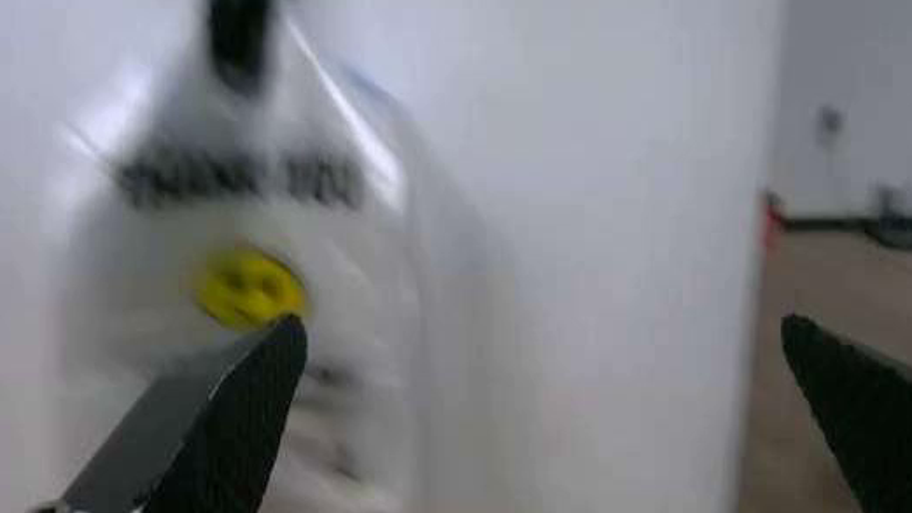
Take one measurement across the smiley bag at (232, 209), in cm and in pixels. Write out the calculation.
Physical span: about 28.5 cm
Endpoints: (53, 209), (406, 209)
Apparent span = 406 - 53 = 353 px
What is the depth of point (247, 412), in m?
0.10
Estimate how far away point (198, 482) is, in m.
0.08
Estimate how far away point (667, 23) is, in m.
0.55
